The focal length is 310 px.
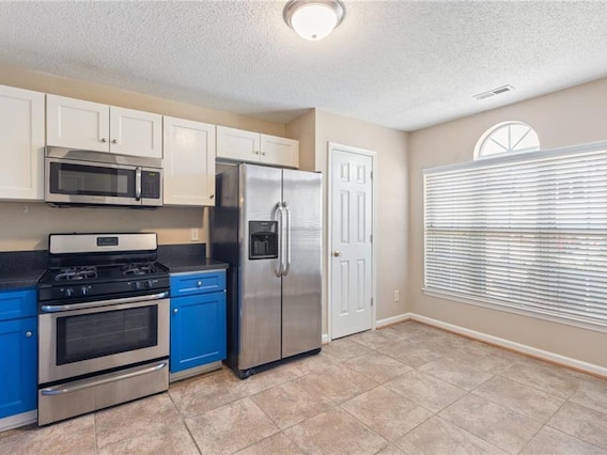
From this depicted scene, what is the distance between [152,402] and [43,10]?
8.60 ft

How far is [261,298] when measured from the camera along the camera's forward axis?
2.75m

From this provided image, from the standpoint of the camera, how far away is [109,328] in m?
2.21

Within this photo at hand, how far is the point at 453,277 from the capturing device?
3.81 metres

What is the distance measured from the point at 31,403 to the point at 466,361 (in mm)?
3465

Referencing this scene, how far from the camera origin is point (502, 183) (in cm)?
334

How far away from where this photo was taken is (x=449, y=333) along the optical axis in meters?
3.76

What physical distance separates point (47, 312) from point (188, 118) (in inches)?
82.8

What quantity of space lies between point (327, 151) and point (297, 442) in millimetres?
2665

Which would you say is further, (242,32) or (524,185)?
(524,185)

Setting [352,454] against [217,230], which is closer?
[352,454]

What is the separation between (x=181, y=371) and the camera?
2560 millimetres

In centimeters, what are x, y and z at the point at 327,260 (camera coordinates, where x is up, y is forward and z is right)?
(-36, 348, 26)

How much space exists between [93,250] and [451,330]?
389 cm

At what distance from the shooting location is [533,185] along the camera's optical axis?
310 centimetres

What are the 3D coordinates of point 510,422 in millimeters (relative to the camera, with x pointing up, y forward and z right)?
(-1290, 2088, 1366)

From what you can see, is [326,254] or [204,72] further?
[326,254]

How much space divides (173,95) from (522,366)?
4.12 meters

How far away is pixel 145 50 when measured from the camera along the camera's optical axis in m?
2.21

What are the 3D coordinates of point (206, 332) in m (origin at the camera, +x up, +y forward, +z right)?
(-0.91, 2.68, -0.83)

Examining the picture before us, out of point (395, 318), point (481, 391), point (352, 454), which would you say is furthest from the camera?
point (395, 318)

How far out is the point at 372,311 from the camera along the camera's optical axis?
387cm

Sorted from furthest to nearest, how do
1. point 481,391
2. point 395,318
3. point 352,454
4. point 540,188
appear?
1. point 395,318
2. point 540,188
3. point 481,391
4. point 352,454
